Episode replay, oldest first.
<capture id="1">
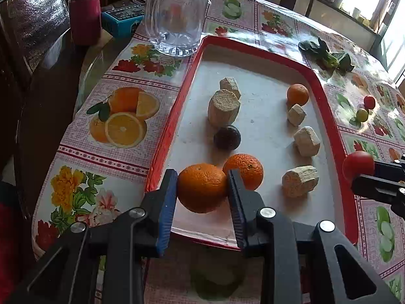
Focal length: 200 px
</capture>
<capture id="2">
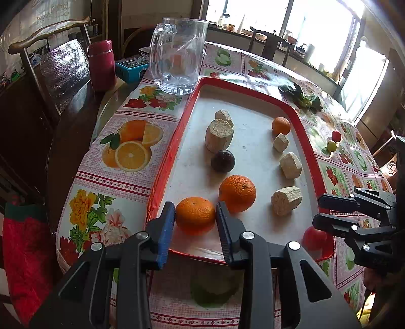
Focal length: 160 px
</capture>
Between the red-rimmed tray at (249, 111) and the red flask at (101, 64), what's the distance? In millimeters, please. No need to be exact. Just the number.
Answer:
350
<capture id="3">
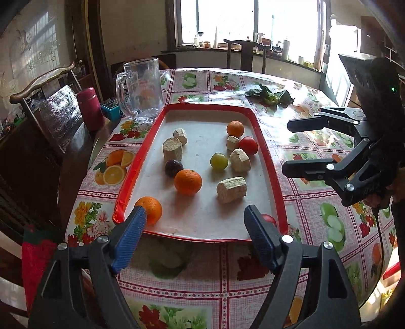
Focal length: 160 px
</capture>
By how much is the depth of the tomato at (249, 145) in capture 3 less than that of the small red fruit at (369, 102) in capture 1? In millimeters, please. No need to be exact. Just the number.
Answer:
83
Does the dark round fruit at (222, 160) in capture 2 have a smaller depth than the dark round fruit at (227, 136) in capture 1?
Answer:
yes
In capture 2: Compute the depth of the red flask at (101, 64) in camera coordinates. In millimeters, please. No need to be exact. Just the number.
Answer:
261
